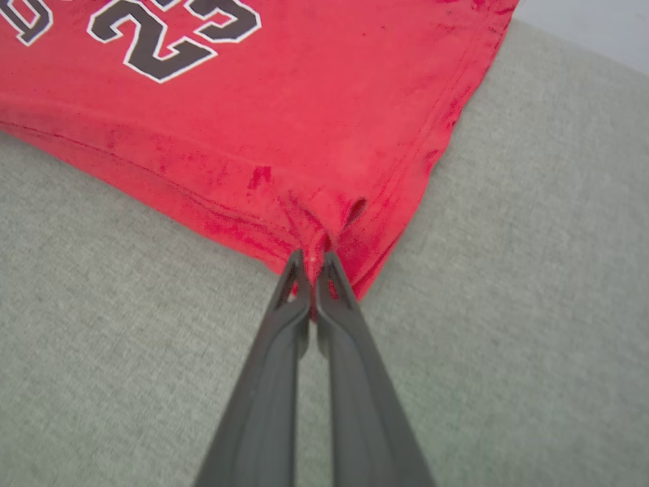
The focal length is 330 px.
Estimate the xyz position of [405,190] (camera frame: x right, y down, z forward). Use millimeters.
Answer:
(40, -27, 166)

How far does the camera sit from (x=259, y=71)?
0.189 metres

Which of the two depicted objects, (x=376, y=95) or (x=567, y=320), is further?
(x=376, y=95)

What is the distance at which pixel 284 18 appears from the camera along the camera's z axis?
0.207m

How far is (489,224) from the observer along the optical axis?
0.559ft

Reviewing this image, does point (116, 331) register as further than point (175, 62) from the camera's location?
No

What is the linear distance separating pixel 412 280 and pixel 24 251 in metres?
0.184

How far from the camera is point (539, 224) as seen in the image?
0.173 m

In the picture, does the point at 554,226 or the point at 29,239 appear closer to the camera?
the point at 29,239

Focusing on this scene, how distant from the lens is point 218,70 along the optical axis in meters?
0.186

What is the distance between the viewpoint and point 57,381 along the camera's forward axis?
130 mm

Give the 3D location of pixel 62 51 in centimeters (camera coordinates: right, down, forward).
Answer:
(-15.8, -11.6, 18.3)

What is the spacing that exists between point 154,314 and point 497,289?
0.156m

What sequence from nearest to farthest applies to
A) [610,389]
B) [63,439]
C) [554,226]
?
[63,439] < [610,389] < [554,226]

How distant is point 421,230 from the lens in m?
0.164

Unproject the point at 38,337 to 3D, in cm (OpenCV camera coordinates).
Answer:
(-12.5, 4.1, 13.5)

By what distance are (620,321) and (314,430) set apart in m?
0.152

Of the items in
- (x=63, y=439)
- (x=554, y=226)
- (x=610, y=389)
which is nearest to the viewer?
(x=63, y=439)

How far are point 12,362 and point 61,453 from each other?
0.148 ft

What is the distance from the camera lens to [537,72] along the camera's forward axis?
22.9 cm

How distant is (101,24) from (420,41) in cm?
20.3

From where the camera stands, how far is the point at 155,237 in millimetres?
152

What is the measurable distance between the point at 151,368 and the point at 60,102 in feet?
0.493
